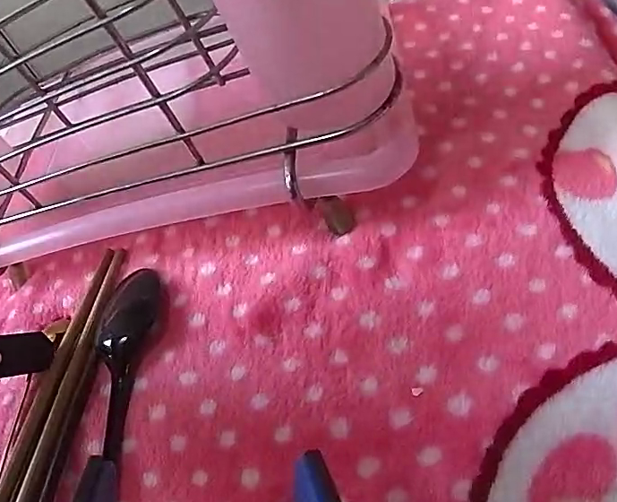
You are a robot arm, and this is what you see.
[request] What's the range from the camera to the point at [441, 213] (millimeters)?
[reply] 228 millimeters
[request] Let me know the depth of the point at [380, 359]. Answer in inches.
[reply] 7.7 inches
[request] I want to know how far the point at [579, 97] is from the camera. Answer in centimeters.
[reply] 23.3 centimeters
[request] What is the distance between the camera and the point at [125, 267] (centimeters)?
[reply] 26.7 centimeters
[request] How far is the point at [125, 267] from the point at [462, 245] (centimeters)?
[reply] 16.2 centimeters
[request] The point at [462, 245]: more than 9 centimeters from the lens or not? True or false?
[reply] true
